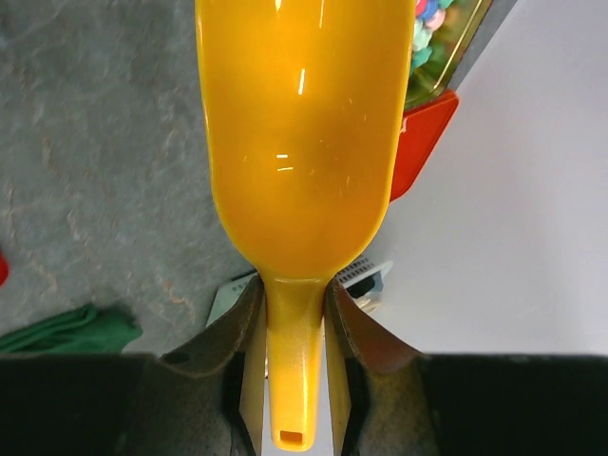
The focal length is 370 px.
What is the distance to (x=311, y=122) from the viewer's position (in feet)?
0.36

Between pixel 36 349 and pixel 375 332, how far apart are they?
1.344ft

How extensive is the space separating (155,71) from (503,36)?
1.577 ft

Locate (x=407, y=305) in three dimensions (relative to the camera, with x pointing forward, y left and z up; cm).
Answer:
(75.3, -21.3, -15.5)

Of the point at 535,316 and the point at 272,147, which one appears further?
the point at 535,316

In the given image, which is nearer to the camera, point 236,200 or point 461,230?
point 236,200

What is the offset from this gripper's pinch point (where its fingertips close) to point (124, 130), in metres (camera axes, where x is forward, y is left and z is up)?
(0.121, 0.128, 0.093)

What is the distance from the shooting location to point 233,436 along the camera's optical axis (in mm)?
65

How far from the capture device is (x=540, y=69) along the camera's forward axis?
0.49 m

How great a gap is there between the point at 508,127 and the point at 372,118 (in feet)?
1.71

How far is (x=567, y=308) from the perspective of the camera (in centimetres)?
53.5

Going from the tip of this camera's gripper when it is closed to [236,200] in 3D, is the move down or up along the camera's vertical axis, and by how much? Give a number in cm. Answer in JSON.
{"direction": "up", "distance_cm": 3.0}

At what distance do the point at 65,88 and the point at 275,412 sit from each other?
22.2 centimetres

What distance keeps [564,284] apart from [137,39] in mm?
602

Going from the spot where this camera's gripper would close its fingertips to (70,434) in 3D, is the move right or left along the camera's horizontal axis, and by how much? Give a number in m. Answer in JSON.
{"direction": "left", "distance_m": 0.017}

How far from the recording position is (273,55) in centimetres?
10.3

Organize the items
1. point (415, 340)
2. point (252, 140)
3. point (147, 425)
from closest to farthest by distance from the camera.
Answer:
point (147, 425)
point (252, 140)
point (415, 340)

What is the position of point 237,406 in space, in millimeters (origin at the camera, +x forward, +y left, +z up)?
(67, 12, -32)

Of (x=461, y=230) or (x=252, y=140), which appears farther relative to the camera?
(x=461, y=230)

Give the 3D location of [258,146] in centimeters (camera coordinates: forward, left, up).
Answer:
(11.3, 1.3, 2.5)

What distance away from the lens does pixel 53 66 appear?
0.693ft

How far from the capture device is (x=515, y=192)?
0.55 m

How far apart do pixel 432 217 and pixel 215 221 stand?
40.7 cm

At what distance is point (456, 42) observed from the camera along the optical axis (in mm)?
383

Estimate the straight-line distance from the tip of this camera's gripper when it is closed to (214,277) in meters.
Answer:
0.40

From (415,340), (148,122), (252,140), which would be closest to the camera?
(252,140)

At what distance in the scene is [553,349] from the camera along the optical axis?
1.849 feet
